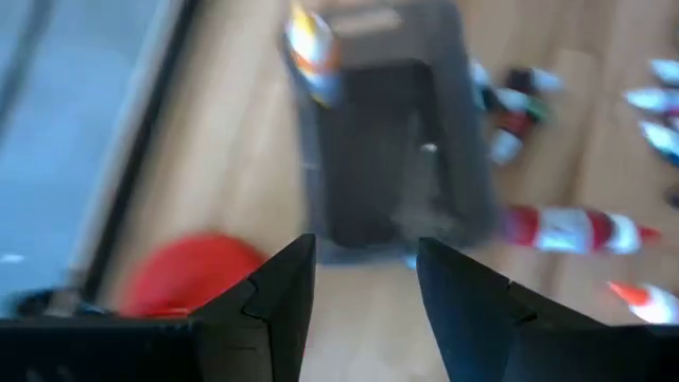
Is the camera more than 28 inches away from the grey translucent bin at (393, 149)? no
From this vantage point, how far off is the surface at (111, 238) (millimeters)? around 335 millimeters
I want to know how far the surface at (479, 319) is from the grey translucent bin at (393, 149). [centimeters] around 26.4 centimeters
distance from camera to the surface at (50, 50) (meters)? around 0.383 meters
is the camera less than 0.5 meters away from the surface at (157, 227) yes
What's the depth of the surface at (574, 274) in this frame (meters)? around 0.293 meters
